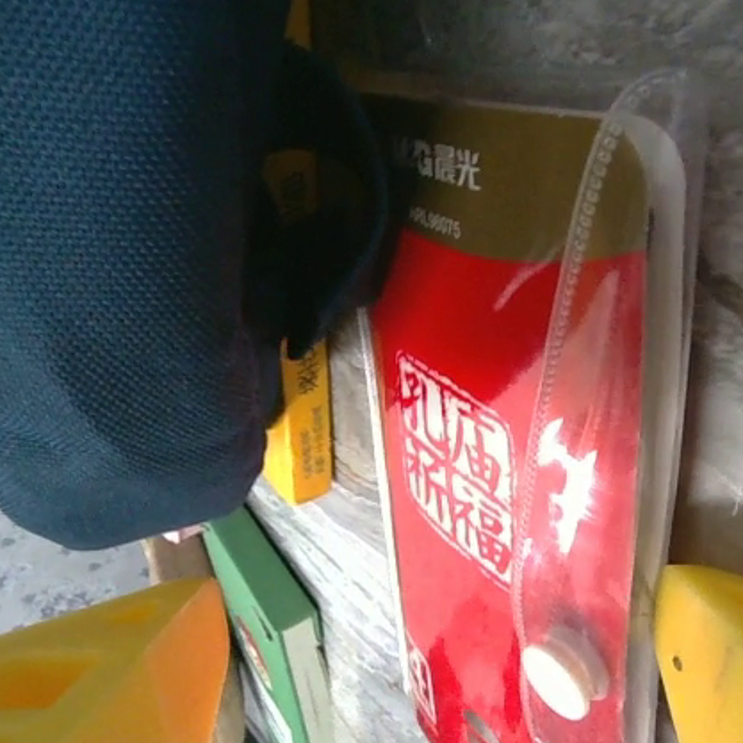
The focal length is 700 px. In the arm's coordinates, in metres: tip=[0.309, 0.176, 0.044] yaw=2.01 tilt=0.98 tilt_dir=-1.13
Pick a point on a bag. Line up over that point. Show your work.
Bag: pixel (89, 280)
Spot straight below the gripper: (562, 536)
Gap right in the picture ≈ -0.021 m
Gap up in the picture ≈ 0.046 m
Picture right, in the arm's axes = (cos(yaw), sin(yaw)) = (cos(2.01), sin(2.01)) = (-0.425, 0.905)
Picture up, in the arm's axes = (-sin(yaw), cos(yaw)) = (-0.905, -0.425)
Move = gap right · picture right + gap up · picture up = -0.021 · (-0.425, 0.905) + 0.046 · (-0.905, -0.425) = (-0.033, -0.039) m
Target = tip + move = (0.309, 0.176) + (-0.033, -0.039) = (0.276, 0.137) m
Length of the move = √((-0.033)² + (-0.039)²) = 0.051 m
Already lined up (within 0.02 m)? 0.051 ≥ 0.02, so no
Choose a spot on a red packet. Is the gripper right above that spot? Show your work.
Red packet: pixel (508, 319)
Spot straight below the gripper: (562, 536)
Gap right in the picture ≈ -0.014 m
Gap up in the picture ≈ 0.031 m
Picture right, in the arm's axes = (cos(yaw), sin(yaw)) = (cos(2.01), sin(2.01)) = (-0.425, 0.905)
Picture up, in the arm's axes = (-sin(yaw), cos(yaw)) = (-0.905, -0.425)
Move = gap right · picture right + gap up · picture up = -0.014 · (-0.425, 0.905) + 0.031 · (-0.905, -0.425) = (-0.022, -0.026) m
Target = tip + move = (0.309, 0.176) + (-0.022, -0.026) = (0.287, 0.150) m
Length of the move = √((-0.022)² + (-0.026)²) = 0.034 m
Lined up (within 0.02 m)? 0.034 ≥ 0.02, so no
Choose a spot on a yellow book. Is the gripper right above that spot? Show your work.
Yellow book: pixel (298, 453)
Spot straight below the gripper: (562, 536)
Gap right in the picture ≈ -0.094 m
Gap up in the picture ≈ -0.036 m (as if seen from straight overhead; perspective puts the point's pixel above the landing spot)
Picture right, in the arm's axes = (cos(yaw), sin(yaw)) = (cos(2.01), sin(2.01)) = (-0.425, 0.905)
Picture up, in the arm's axes = (-sin(yaw), cos(yaw)) = (-0.905, -0.425)
Move = gap right · picture right + gap up · picture up = -0.094 · (-0.425, 0.905) + (-0.036) · (-0.905, -0.425) = (0.073, -0.070) m
Target = tip + move = (0.309, 0.176) + (0.073, -0.070) = (0.382, 0.106) m
Length of the move = √(0.073² + (-0.070)²) = 0.101 m
Lined up (within 0.02 m)? 0.101 ≥ 0.02, so no
